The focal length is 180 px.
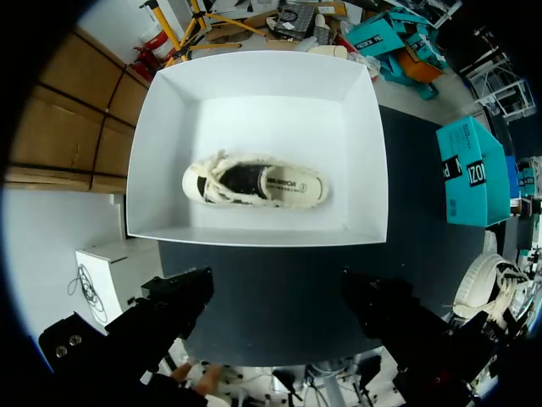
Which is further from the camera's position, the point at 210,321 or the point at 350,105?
the point at 210,321

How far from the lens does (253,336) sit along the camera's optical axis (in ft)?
1.136

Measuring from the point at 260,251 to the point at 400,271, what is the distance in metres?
0.351

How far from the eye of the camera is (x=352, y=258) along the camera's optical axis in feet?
1.145

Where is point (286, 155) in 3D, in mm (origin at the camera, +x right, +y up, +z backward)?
(15, 107, -341)

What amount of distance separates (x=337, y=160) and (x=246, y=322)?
40.8cm

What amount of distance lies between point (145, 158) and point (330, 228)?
0.370 metres

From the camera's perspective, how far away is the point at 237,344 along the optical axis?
1.134 feet

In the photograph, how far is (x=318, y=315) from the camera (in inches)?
13.75

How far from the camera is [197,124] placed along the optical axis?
0.335m

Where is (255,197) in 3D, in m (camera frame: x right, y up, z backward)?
(-0.032, 0.016, -0.239)

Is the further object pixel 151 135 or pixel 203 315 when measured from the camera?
pixel 203 315

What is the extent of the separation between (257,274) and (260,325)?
0.435 ft

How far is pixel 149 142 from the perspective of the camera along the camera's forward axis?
23.4cm

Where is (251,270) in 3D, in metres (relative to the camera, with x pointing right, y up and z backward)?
(-0.057, -0.122, -0.344)

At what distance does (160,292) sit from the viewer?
0.203 ft

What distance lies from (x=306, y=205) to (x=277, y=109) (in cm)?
21.7

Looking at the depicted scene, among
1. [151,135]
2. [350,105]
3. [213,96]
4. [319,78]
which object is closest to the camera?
[151,135]

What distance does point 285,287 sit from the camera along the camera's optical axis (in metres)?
0.346

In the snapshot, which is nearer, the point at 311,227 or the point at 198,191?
the point at 198,191

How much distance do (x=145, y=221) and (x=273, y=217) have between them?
23.9 centimetres

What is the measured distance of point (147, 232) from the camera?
0.745ft

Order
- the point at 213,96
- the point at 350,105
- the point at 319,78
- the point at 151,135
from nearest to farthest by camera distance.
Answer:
the point at 151,135 < the point at 319,78 < the point at 350,105 < the point at 213,96
